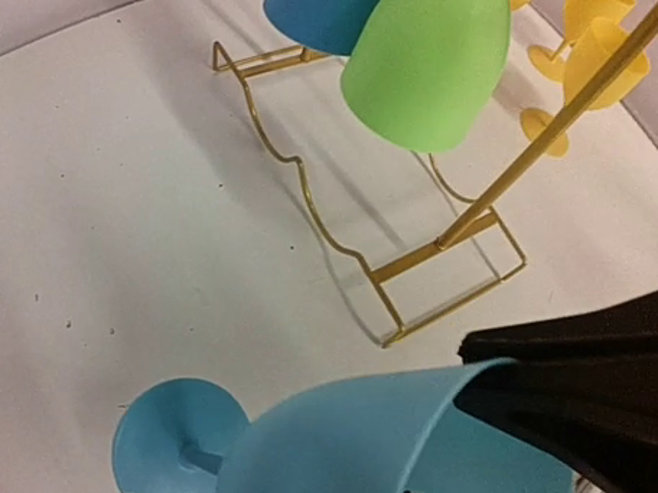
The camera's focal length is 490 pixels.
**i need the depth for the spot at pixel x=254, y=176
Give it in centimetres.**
45.6 cm

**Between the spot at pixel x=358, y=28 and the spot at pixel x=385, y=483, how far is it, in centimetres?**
26.4 cm

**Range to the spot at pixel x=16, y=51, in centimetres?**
46.0 cm

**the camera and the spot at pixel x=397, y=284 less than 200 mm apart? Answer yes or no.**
no

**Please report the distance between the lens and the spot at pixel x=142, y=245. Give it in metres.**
0.404 m

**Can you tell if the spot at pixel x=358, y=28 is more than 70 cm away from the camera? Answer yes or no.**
no

